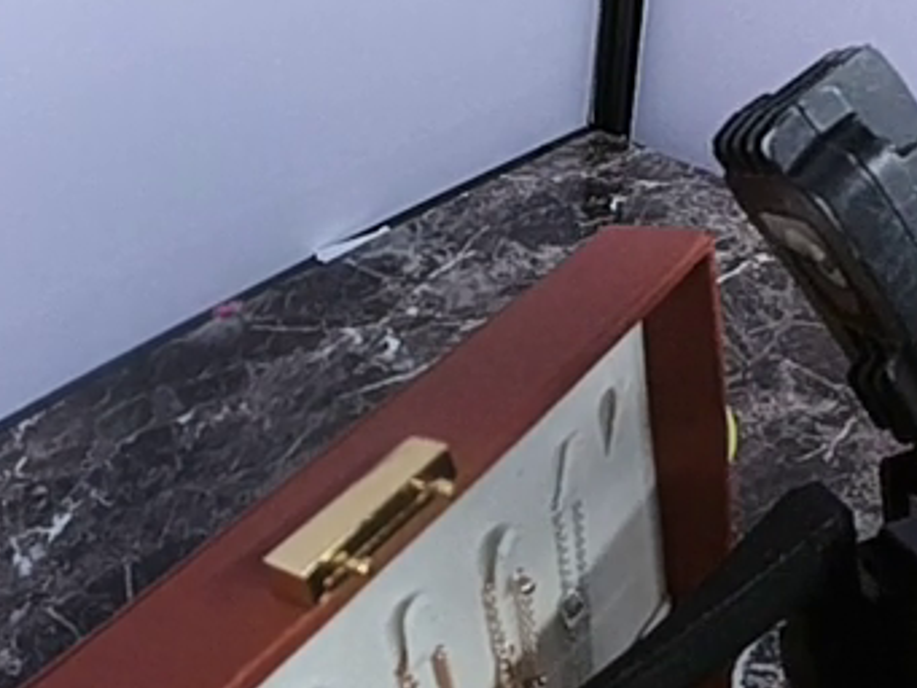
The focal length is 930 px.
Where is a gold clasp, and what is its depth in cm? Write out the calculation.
Position in the image: (407, 487)
Endpoints: (341, 493), (391, 553)
Span in the image = sqrt((391 - 341)**2 + (553 - 493)**2) = 78 px
True span ~ 1.1 cm
Depth = focal length * true span / span in the image = 930 * 1.1 / 78 = 13.1 cm
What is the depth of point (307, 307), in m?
0.578
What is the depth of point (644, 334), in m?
0.205
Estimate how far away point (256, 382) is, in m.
0.520
